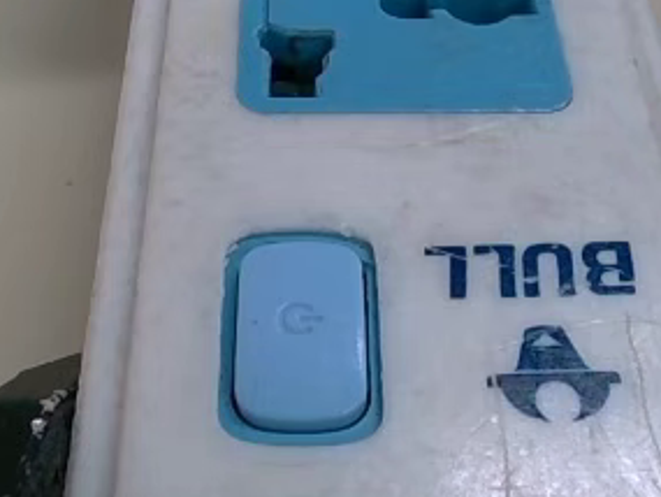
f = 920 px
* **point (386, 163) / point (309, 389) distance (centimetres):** 2.4
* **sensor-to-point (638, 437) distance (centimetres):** 7.1
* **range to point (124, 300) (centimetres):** 7.8
